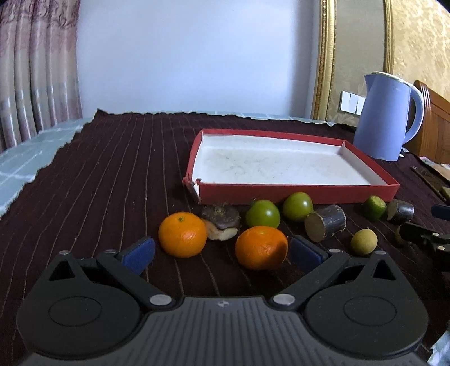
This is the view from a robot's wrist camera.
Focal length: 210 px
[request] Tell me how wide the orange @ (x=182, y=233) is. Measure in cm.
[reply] 4.1
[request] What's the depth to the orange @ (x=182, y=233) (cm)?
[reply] 16.5
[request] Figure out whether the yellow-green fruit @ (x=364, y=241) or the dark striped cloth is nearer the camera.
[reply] yellow-green fruit
